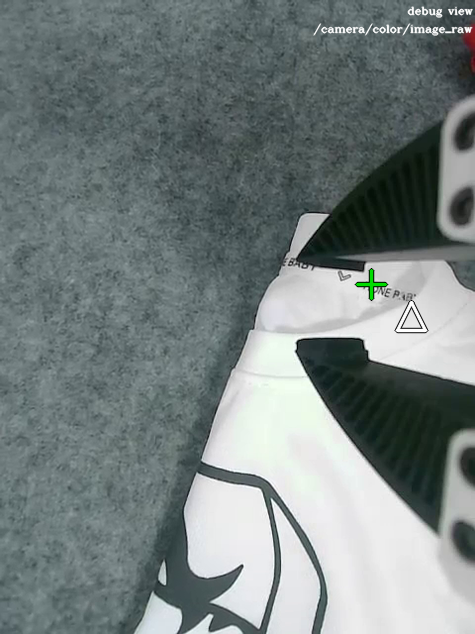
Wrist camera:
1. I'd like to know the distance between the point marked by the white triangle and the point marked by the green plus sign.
20 millimeters
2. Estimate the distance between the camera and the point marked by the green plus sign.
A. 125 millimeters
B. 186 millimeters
B.
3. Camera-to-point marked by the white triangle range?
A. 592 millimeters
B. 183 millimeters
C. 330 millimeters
B.
